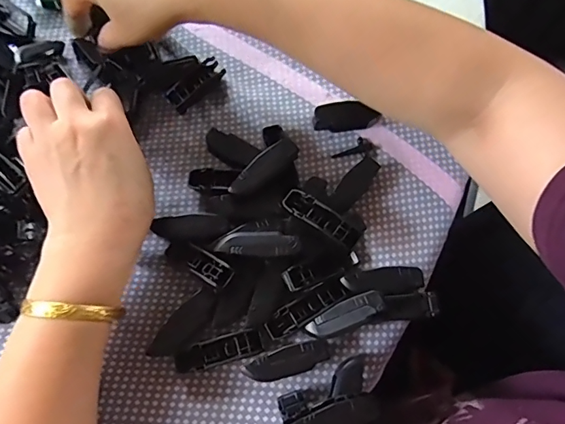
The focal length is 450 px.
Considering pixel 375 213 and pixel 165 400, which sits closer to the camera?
pixel 165 400

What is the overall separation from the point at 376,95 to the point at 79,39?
0.771 feet

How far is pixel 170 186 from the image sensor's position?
0.34m

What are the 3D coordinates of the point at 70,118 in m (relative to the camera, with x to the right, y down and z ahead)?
(-0.125, -0.055, 0.267)

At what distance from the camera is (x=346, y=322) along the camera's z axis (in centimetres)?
28.4

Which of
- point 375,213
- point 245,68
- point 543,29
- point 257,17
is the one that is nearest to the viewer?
point 257,17

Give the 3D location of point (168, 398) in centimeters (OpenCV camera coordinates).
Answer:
(-7.3, 11.9, 28.9)

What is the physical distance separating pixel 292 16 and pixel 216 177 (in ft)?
0.39

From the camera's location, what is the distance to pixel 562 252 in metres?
0.23

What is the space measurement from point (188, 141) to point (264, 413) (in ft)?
0.66

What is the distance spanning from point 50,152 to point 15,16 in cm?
17.6

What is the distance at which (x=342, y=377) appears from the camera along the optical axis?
28.7cm

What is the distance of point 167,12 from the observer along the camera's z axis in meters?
0.29

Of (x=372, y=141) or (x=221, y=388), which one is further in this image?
(x=372, y=141)

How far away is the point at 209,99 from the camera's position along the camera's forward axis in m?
0.36

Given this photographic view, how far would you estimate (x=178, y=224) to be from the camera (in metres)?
0.31

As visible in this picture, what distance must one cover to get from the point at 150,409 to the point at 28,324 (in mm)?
95

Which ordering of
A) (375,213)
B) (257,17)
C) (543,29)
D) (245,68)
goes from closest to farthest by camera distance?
(257,17) < (375,213) < (245,68) < (543,29)

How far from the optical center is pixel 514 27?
1.36 metres

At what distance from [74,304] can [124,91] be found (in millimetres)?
179

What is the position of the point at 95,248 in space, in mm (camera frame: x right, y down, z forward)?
(-104, 21, 252)

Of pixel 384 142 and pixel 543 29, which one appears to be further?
pixel 543 29

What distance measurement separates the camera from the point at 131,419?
28.5cm
